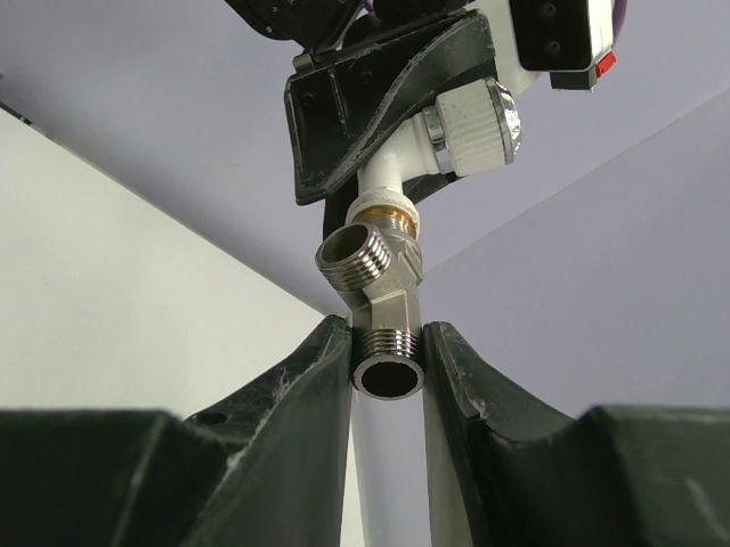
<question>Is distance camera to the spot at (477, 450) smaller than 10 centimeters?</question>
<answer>Yep</answer>
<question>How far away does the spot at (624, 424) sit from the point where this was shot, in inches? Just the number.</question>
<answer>1.3</answer>
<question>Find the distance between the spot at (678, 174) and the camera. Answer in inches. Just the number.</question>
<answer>30.0</answer>
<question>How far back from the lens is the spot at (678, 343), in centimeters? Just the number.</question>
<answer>64.9</answer>
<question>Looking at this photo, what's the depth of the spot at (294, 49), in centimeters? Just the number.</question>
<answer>67.9</answer>
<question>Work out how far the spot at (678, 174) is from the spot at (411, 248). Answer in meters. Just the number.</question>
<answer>0.795</answer>
